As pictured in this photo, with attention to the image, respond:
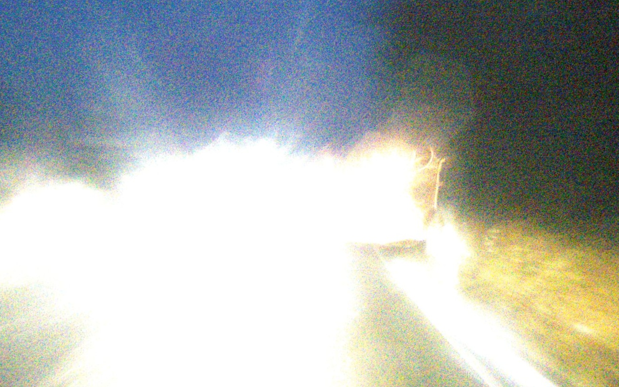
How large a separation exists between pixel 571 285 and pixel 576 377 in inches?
162

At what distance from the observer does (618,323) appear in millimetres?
7868

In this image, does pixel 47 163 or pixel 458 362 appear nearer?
pixel 458 362

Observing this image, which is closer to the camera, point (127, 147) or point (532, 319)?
point (532, 319)

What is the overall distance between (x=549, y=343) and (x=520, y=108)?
42.2ft

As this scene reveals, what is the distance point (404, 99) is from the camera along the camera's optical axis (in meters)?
41.9

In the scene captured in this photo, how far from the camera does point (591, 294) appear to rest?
30.1 feet

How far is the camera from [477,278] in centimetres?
1385

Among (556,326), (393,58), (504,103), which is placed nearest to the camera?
(556,326)

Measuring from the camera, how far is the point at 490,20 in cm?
1935

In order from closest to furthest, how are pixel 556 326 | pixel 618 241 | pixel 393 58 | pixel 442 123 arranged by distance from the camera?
1. pixel 556 326
2. pixel 618 241
3. pixel 442 123
4. pixel 393 58

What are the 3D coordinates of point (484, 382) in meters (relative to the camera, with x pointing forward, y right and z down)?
(6.64, 1.54, 1.58)

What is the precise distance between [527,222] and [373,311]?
18.4 feet

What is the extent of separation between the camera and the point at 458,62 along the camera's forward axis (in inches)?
912

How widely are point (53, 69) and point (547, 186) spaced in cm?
1141

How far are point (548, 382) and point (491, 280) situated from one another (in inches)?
268

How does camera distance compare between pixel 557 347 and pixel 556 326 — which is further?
pixel 556 326

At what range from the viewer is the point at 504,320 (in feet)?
29.3

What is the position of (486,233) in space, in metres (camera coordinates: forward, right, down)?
(16.90, 3.96, 0.85)

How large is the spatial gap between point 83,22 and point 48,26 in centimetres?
73

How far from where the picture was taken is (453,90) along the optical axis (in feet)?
84.3

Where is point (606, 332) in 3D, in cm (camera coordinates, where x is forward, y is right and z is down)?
(773, 304, 136)

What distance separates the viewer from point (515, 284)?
1173 centimetres
